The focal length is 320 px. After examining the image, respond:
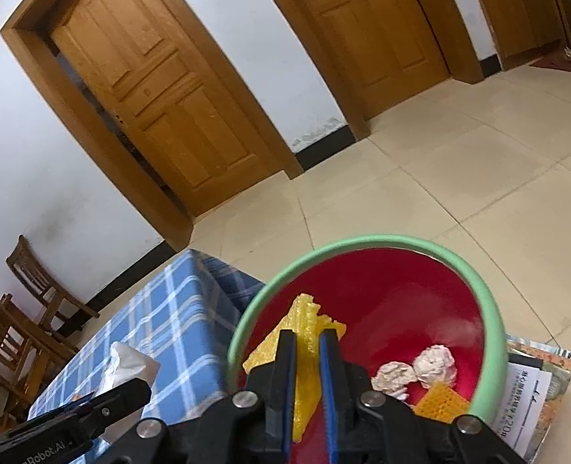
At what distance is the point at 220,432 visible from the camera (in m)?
0.062

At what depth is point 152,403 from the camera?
0.846ft

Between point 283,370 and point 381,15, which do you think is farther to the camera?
point 381,15

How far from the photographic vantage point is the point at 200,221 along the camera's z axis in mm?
2193

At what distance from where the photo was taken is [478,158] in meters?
1.096

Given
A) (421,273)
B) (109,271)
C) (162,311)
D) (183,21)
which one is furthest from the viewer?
(109,271)

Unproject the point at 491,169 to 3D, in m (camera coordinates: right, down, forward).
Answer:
(0.784, -0.260, 1.013)

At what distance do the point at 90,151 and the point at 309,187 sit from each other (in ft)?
4.384

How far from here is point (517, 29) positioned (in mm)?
1354

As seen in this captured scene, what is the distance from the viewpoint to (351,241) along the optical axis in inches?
11.92

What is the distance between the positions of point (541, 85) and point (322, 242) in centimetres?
159.7

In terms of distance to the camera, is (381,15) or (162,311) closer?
(162,311)

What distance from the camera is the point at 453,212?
3.203 feet

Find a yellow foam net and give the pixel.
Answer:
[302,365]

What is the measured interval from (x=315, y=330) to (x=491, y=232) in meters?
0.939

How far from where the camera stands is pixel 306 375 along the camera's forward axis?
0.376 ft

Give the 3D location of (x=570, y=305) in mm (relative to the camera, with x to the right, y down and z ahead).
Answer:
(693, 162, 517)

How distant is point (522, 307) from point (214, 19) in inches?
69.05
